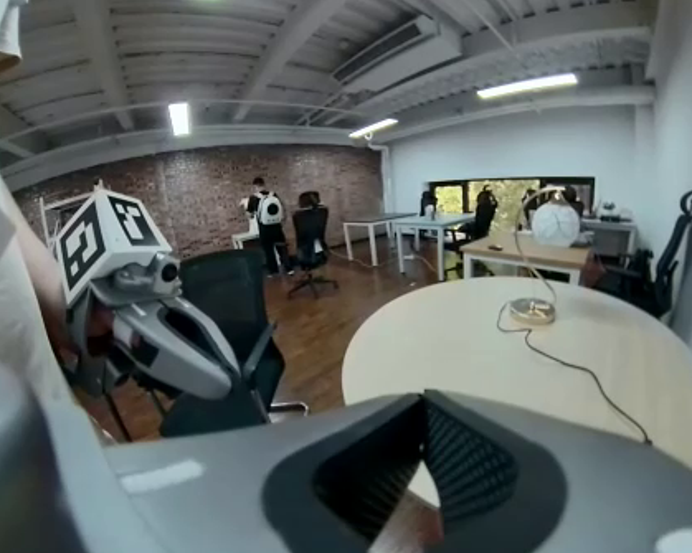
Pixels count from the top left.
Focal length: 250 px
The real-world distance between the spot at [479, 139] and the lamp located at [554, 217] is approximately 433cm.
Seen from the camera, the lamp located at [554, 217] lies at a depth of 46cm.
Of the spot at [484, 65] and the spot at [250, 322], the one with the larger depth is the spot at [484, 65].
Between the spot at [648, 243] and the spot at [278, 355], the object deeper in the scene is the spot at [648, 243].
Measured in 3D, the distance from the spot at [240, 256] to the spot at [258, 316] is 28cm.
